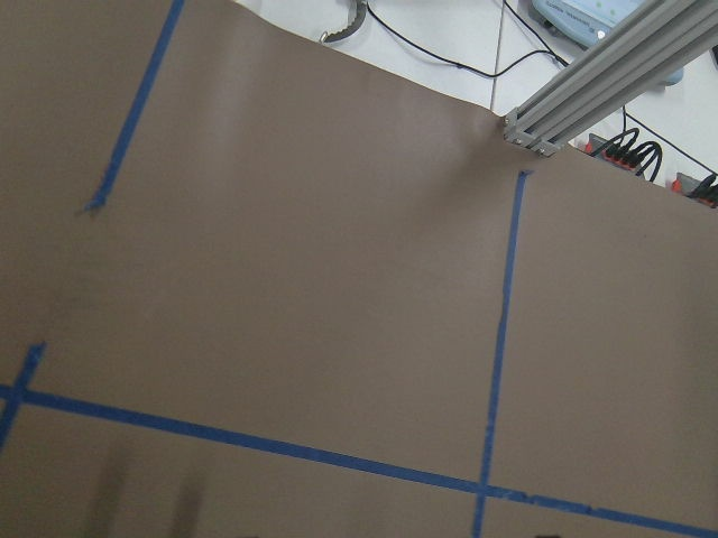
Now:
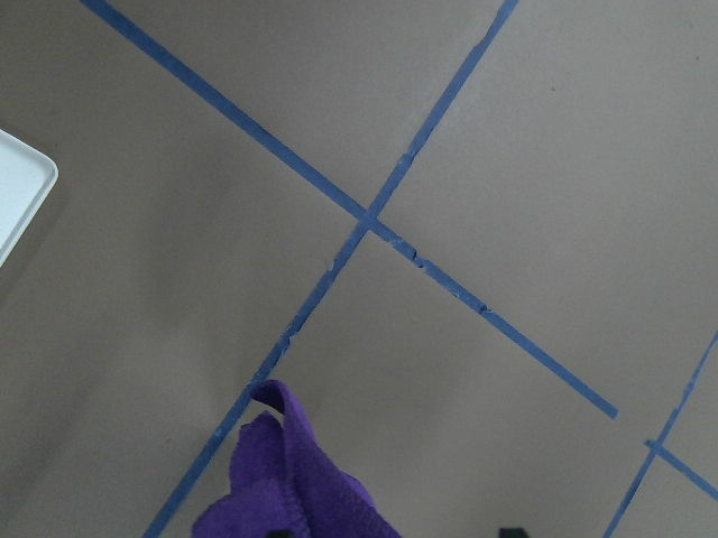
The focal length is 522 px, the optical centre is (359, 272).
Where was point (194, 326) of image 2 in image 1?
out of view
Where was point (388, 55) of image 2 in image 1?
[448, 360]
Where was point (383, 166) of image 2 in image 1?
[476, 441]
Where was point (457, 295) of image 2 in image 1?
[567, 511]
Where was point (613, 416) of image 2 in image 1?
out of view
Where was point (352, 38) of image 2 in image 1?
[421, 362]
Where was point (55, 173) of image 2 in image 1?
out of view
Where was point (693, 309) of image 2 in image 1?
out of view
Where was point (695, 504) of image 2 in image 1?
out of view
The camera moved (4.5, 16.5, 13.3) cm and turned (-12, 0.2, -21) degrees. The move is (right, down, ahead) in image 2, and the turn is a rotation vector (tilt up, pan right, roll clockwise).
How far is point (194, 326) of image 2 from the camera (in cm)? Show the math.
Match in image 1: out of view, so can't triangulate
Depth by eye ≈ 35.3 cm
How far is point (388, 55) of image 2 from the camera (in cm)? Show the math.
Match in image 1: (448, 360)
Lens distortion: small
With the camera's turn undone = (448, 360) rotated by (12, -0.2, 21) degrees = (427, 277)
Disparity in y = 277 − 55 = 222 px
Pixels from centre = 277 − 272 = 5 px
Depth = (focal length × move down − pixels from centre × move ahead) ÷ disparity = (522 × 16.5 − 5 × 13.3) ÷ 222 = (8613 − 66.5) ÷ 222 = 8546.5 ÷ 222 = 38.5 cm
